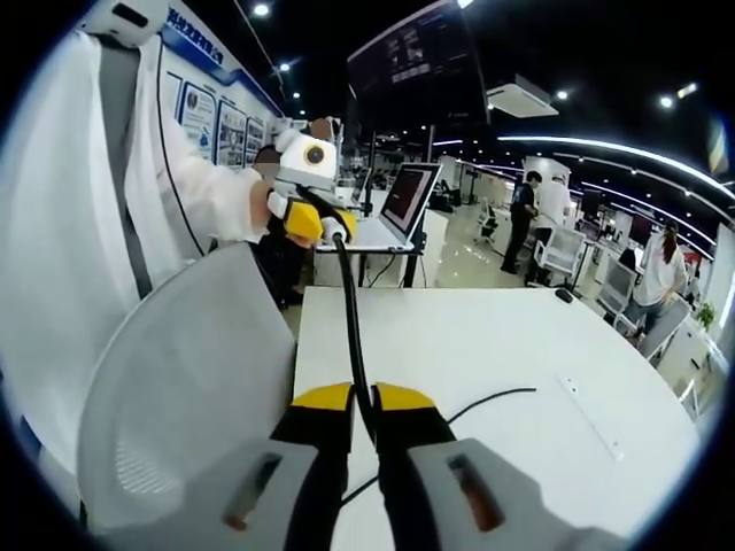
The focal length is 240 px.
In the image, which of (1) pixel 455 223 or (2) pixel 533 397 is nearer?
(2) pixel 533 397

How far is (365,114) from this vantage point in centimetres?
78.6

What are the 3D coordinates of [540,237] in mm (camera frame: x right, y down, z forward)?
(2171, -490, 2455)

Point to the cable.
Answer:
[350, 323]

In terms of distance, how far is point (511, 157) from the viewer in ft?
14.972

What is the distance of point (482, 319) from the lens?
0.627 metres

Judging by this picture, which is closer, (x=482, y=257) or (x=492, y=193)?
(x=482, y=257)

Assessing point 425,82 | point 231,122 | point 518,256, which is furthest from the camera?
point 518,256

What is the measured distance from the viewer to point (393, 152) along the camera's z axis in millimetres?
4595

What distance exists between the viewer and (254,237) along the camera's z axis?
1.070 feet

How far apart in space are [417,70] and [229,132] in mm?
2536

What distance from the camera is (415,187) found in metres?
0.687

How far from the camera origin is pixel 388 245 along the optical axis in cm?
65.5

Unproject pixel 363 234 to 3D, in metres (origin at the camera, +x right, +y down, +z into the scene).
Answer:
(-0.013, -0.125, 0.729)

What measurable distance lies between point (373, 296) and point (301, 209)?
0.506m

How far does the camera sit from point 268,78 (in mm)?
2326

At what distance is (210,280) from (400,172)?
76.1cm

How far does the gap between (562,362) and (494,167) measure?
579.2 cm
